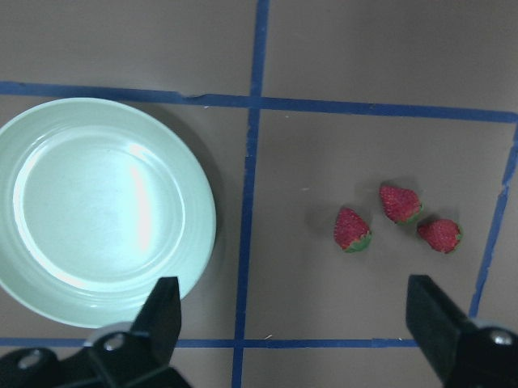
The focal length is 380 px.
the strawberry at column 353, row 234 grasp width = 4 centimeters
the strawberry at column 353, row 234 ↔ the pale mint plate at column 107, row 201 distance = 21 centimeters
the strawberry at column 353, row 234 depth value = 32 centimeters
